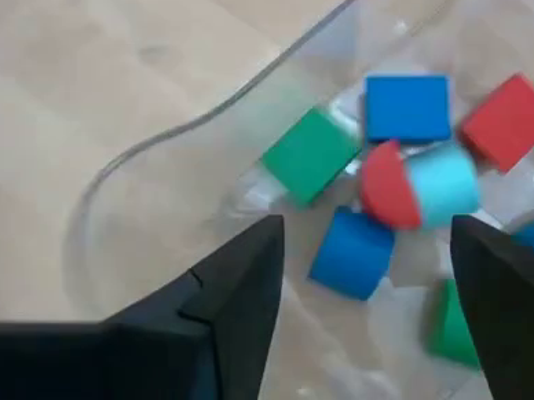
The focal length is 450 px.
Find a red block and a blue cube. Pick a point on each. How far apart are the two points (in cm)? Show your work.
Red block: at (514, 117), depth ~ 20.6 cm
Blue cube: at (408, 98), depth ~ 20.5 cm
Difference in the image plane ~ 5.0 cm
Depth difference = 20.6 - 20.5 = 0.1 cm
Distance = sqrt(difference in the image plane**2 + depth difference**2) = sqrt(5.0**2 + 0.1**2) = 5.0 cm
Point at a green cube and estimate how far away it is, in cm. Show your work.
Pixel: (315, 150)
Edges: (282, 183), (338, 126)
Size in the image = sqrt((338 - 282)**2 + (183 - 126)**2) = 80 px
Actual size ~ 3.6 cm
Distance = focal length * actual size / size in the image = 450 * 3.6 / 80 = 20.2 cm
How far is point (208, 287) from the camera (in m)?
0.068
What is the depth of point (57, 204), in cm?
22.2
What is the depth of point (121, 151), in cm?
22.6
